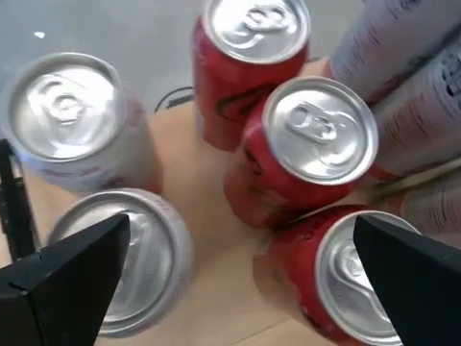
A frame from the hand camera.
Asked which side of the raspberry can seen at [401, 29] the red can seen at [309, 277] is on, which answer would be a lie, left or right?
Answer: right
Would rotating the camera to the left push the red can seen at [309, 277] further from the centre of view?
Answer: yes
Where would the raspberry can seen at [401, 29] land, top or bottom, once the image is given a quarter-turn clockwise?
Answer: bottom
